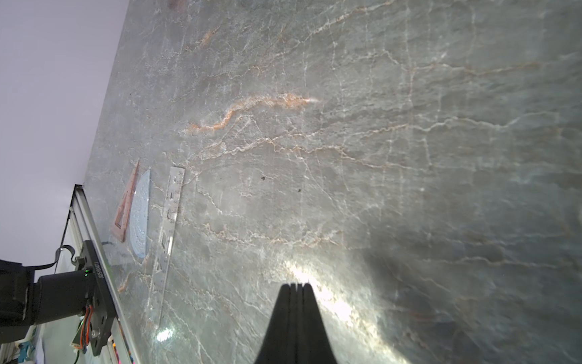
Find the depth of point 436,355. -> 10.1 centimetres
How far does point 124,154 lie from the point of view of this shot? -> 38.3 centimetres
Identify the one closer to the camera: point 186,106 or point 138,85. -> Point 186,106
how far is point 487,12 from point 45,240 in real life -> 86.3 centimetres
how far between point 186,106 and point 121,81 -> 30.7 centimetres
